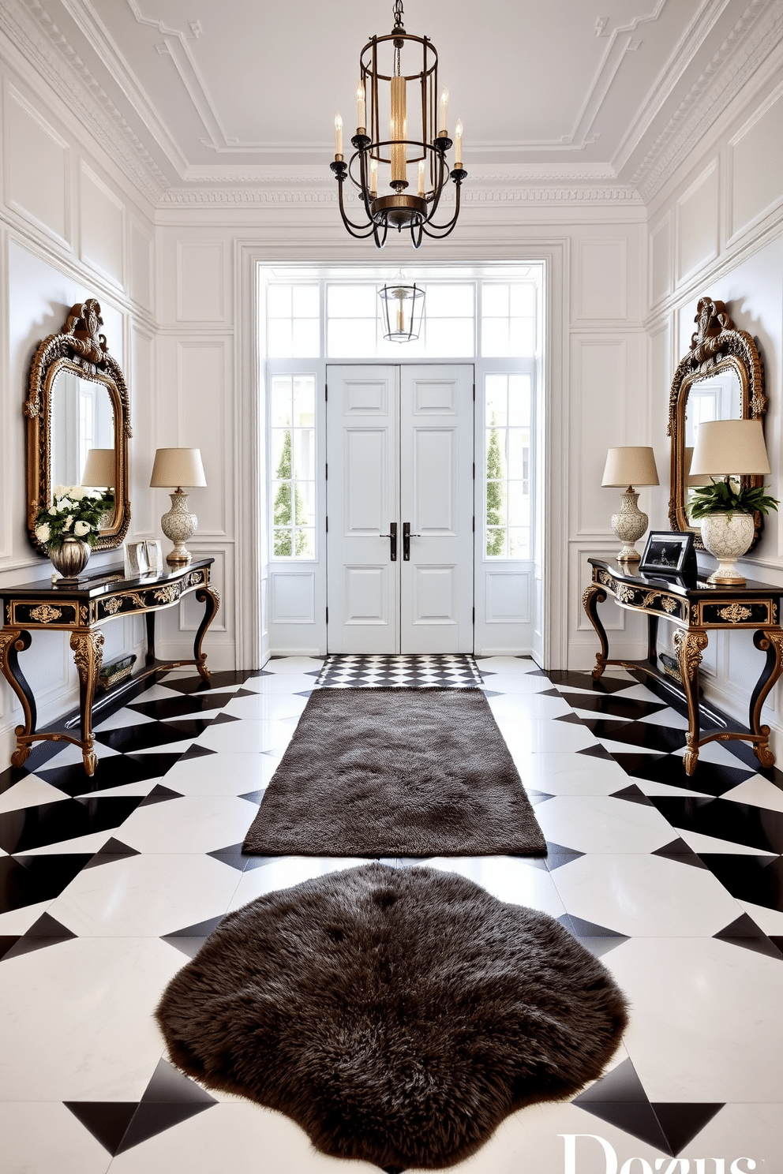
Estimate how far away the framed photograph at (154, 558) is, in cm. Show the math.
Edge pixels: (152, 539), (156, 573)
True span ≈ 19.8 cm
Span in the image = sqrt((156 - 152)^2 + (573 - 539)^2) = 34 px
Focal length ≈ 800 px
Depth = focal length * true span / span in the image = 800 * 19.8 / 34 = 465.9 cm
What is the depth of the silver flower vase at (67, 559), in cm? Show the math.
Edge pixels: (71, 536), (71, 589)
True span ≈ 24.1 cm
Span in the image = 589 - 536 = 53 px
Depth = focal length * true span / span in the image = 800 * 24.1 / 53 = 363.8 cm
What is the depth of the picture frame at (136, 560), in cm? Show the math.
Edge pixels: (136, 542), (136, 577)
True span ≈ 19.6 cm
Span in the image = 577 - 542 = 35 px
Depth = focal length * true span / span in the image = 800 * 19.6 / 35 = 448.0 cm
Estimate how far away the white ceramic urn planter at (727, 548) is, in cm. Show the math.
Edge pixels: (727, 512), (727, 585)
True span ≈ 33.4 cm
Span in the image = 585 - 512 = 73 px
Depth = focal length * true span / span in the image = 800 * 33.4 / 73 = 366.0 cm
